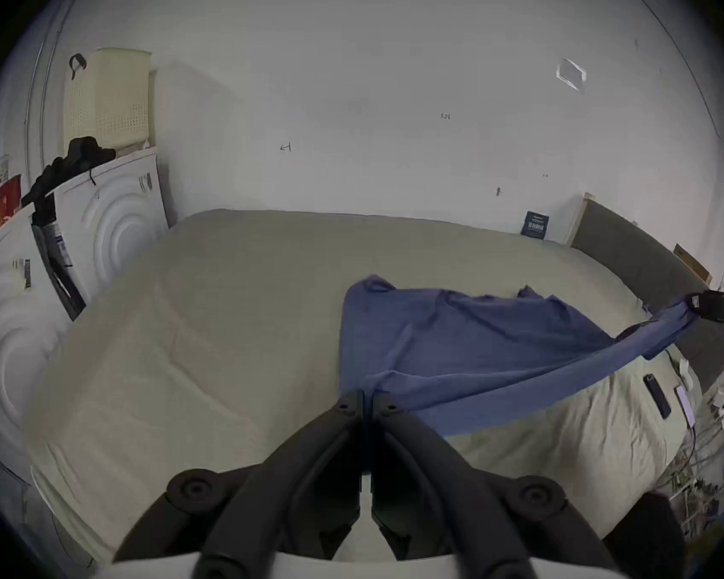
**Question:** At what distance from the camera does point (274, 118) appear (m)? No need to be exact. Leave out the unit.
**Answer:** 0.78

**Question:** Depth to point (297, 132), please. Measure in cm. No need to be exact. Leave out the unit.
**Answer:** 83

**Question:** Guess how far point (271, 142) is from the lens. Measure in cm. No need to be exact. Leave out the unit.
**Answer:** 84

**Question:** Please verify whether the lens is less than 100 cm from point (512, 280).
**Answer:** Yes

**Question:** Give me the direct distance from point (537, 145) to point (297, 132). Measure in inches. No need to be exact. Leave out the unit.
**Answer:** 44

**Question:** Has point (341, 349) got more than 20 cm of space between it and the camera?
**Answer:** Yes

